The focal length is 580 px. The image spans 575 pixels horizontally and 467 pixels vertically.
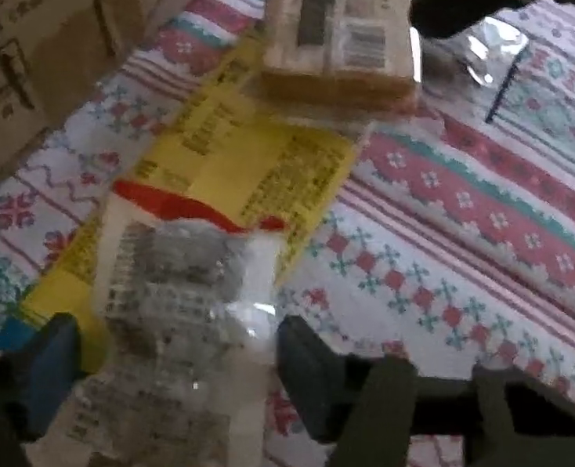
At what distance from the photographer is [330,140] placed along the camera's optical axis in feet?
0.657

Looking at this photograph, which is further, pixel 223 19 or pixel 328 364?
pixel 223 19

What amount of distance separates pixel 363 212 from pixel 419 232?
0.82 inches

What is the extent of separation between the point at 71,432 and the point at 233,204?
0.282ft

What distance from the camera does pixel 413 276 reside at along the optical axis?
189 millimetres

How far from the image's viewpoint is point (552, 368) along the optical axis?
175mm

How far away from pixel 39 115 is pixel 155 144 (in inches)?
1.76

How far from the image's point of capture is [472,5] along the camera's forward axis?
0.509 feet

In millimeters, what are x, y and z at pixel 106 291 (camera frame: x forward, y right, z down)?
(147, -47, 16)

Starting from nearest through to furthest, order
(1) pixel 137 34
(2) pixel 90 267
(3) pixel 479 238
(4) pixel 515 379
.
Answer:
1. (4) pixel 515 379
2. (2) pixel 90 267
3. (3) pixel 479 238
4. (1) pixel 137 34

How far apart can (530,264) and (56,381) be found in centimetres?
15.8

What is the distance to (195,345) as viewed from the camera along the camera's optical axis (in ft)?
0.463

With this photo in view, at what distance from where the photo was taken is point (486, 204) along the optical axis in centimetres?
20.5

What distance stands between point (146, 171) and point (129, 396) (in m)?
0.082

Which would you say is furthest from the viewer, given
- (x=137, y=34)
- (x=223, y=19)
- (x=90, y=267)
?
(x=223, y=19)

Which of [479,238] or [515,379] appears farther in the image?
[479,238]

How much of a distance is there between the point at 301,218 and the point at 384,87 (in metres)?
0.052

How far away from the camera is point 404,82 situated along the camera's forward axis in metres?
0.190

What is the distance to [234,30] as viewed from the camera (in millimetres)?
245

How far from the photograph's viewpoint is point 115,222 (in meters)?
0.159

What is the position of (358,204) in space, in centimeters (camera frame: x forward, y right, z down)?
(20.2, 2.5, -1.0)

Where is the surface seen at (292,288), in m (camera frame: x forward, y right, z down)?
(0.185, 0.002, 0.017)
